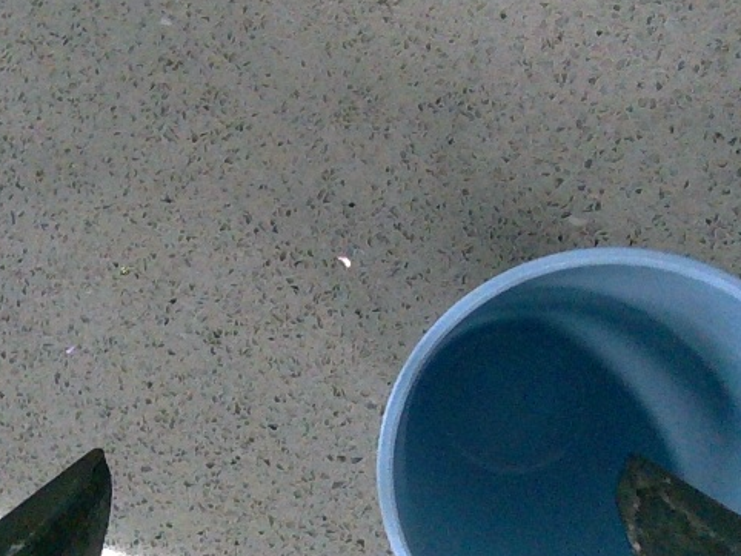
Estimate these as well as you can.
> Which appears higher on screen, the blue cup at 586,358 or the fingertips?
the blue cup at 586,358
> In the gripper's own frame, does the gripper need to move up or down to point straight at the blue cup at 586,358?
down
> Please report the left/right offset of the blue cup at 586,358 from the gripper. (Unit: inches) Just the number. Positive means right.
3.3
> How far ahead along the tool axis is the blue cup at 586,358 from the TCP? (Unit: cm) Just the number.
9.1
